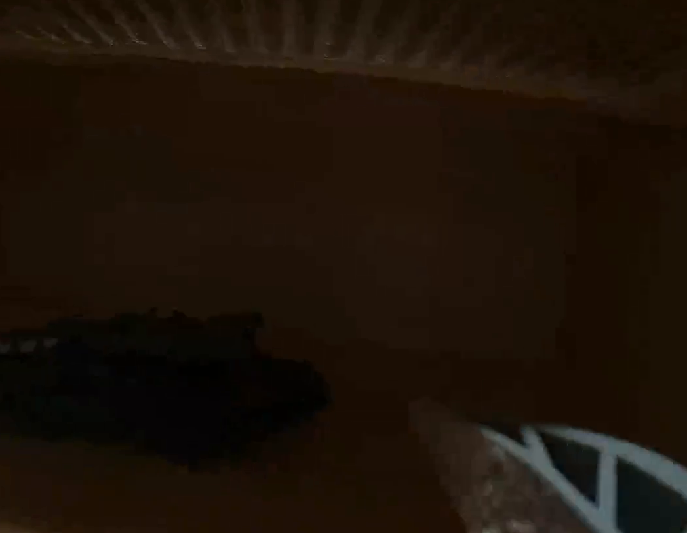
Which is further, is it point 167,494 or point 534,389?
point 534,389

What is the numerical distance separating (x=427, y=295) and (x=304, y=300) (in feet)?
0.242

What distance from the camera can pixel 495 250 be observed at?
0.397 meters

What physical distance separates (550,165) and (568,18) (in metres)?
0.221

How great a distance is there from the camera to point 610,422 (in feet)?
1.048

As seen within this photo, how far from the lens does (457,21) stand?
19.9 centimetres

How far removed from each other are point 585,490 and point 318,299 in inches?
12.39

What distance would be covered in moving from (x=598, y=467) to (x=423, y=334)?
0.323m

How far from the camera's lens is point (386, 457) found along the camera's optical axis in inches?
9.44

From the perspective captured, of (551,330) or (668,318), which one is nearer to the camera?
(668,318)

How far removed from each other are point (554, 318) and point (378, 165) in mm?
144

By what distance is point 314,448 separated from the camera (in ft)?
0.778

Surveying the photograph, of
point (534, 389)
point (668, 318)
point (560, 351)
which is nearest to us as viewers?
point (668, 318)

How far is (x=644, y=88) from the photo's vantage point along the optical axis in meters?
0.243

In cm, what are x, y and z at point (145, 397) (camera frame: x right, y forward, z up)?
(-6.3, 20.4, -4.4)

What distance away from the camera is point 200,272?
0.388m

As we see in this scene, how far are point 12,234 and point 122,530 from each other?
27.3cm

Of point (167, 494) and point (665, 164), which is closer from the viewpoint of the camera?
point (167, 494)

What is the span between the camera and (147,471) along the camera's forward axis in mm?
195

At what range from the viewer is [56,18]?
0.707 ft

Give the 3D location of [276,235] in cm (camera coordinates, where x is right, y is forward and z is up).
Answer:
(-3.8, 38.7, 1.8)

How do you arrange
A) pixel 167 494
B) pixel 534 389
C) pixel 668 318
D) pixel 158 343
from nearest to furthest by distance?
1. pixel 167 494
2. pixel 158 343
3. pixel 668 318
4. pixel 534 389

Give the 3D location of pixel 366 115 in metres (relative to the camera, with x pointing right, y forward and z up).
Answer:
(0.016, 0.376, 0.088)
